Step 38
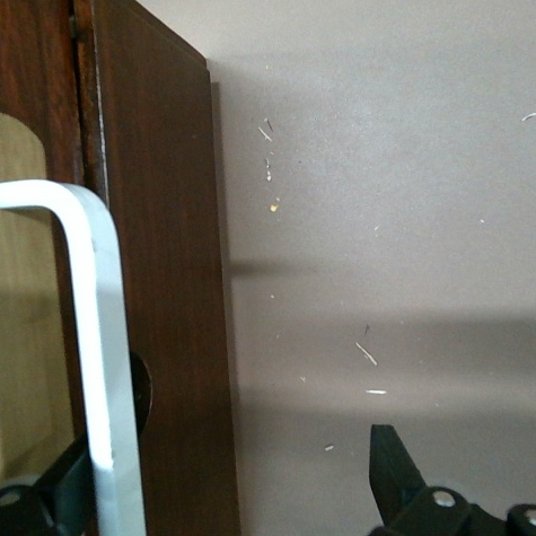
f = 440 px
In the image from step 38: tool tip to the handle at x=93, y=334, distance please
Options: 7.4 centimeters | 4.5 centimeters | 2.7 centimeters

7.4 centimeters

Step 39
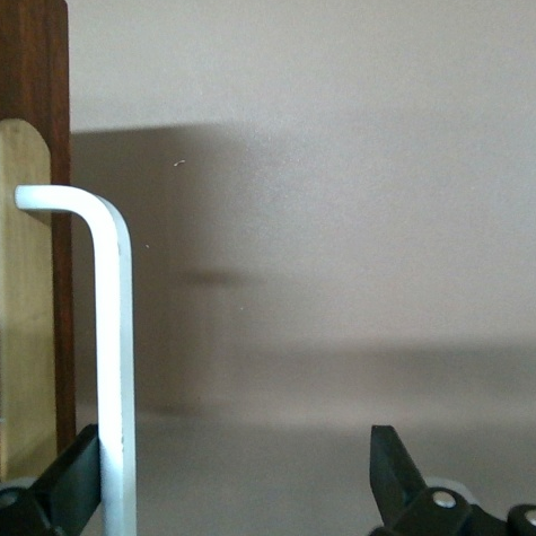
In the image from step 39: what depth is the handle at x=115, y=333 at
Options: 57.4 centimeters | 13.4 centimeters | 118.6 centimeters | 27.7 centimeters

13.4 centimeters

